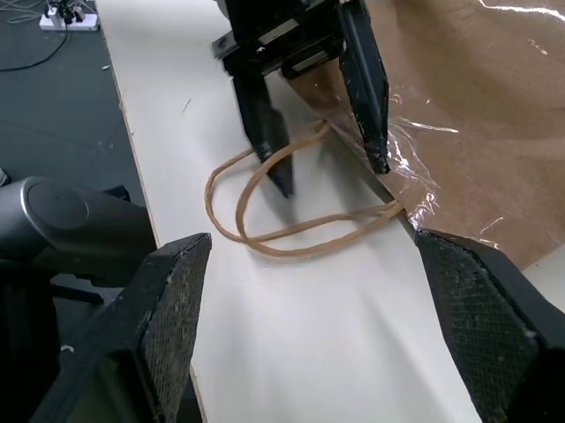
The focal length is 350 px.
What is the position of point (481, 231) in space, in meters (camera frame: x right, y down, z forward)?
(0.105, 0.011, 0.179)

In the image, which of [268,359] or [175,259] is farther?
[268,359]

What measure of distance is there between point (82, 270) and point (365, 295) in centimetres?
27.8

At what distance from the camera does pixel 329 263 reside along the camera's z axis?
179 mm

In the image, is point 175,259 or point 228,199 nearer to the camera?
point 175,259

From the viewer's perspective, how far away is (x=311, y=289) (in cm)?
17.2

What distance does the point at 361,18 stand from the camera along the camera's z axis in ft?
0.491

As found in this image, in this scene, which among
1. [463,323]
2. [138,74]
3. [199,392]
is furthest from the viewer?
[138,74]

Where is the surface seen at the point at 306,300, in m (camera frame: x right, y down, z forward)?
(0.014, 0.044, 0.168)

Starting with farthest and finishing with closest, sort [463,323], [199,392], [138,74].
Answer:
[138,74], [199,392], [463,323]

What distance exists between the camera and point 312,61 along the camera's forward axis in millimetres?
186

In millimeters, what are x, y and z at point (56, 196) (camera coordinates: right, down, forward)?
(-204, -14, 319)

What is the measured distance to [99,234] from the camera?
0.333m

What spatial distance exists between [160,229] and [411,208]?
13.5cm

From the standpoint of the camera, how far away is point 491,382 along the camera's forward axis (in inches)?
2.62

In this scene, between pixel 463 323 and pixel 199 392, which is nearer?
pixel 463 323

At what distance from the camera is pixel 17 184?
0.303 meters

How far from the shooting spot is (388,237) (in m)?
0.185

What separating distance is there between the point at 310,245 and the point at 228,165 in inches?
2.69

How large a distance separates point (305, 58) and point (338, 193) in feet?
0.246

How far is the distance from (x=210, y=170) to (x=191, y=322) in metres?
0.134

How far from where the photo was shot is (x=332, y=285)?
17.3 centimetres

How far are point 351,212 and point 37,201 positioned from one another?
271 millimetres
